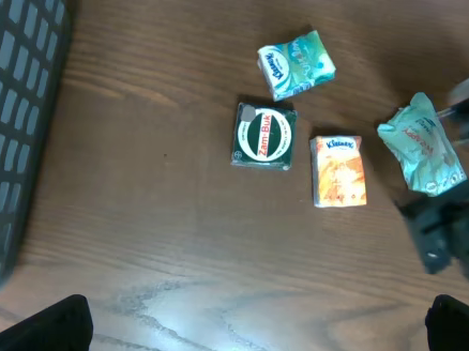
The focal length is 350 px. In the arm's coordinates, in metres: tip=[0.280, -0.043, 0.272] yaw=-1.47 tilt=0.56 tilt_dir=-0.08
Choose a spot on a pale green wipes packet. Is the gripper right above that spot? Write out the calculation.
Pale green wipes packet: pixel (411, 134)
Where the gripper would land: (225, 249)
Offset right in the picture: about 0.194 m
Offset up in the picture: about 0.125 m
Picture right, in the arm's axes = (cos(yaw), sin(yaw)) = (cos(-1.47), sin(-1.47)) = (0.101, -0.995)
Picture up, in the arm's axes = (-sin(yaw), cos(yaw)) = (0.995, 0.101)
Move = offset right * picture right + offset up * picture up = 0.194 * (0.101, -0.995) + 0.125 * (0.995, 0.101) = (0.144, -0.180) m
Goal = tip + move = (0.280, -0.043) + (0.144, -0.180) = (0.424, -0.223) m
Length of the move = sqrt(0.144^2 + (-0.180)^2) = 0.231 m
Lined up (within 0.02 m)? 0.231 >= 0.02, so no
